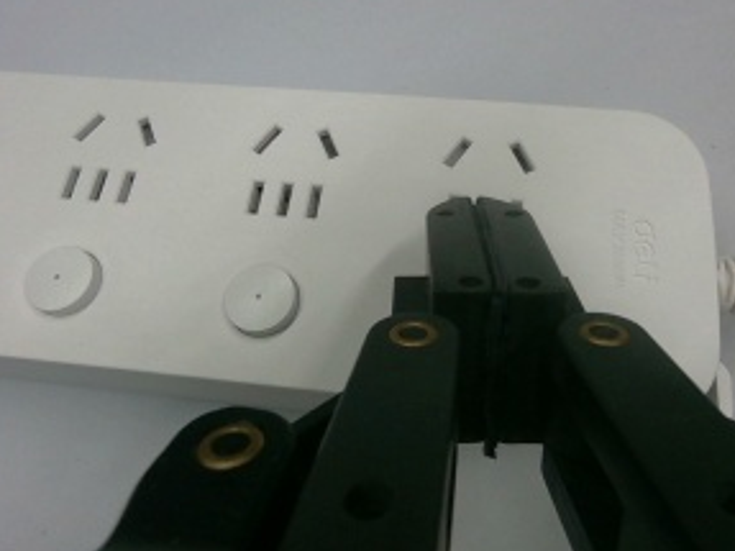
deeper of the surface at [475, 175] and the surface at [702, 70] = the surface at [702, 70]
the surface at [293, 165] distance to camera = 0.13 m
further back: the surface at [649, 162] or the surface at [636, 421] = the surface at [649, 162]
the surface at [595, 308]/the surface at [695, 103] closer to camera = the surface at [595, 308]
